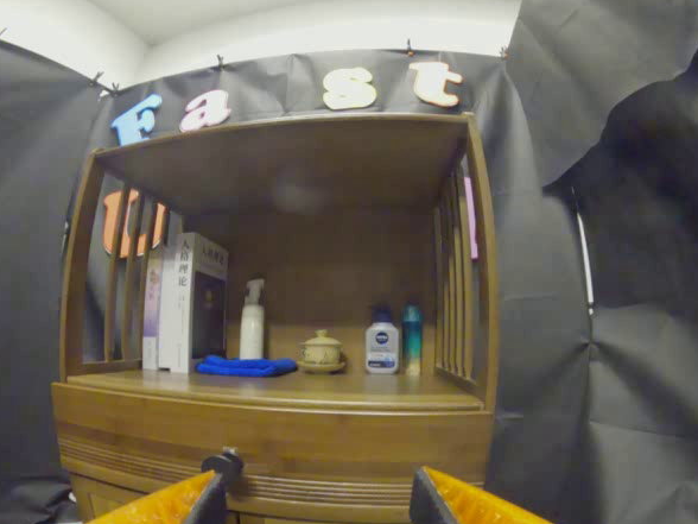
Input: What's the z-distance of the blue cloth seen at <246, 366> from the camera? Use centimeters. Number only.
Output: 58.6
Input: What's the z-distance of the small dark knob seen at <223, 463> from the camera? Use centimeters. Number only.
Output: 30.6
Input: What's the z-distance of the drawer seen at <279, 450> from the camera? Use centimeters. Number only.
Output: 34.3
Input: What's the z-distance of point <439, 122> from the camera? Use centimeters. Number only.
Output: 45.6
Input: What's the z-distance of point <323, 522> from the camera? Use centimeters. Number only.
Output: 31.9
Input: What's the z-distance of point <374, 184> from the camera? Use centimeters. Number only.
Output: 66.4
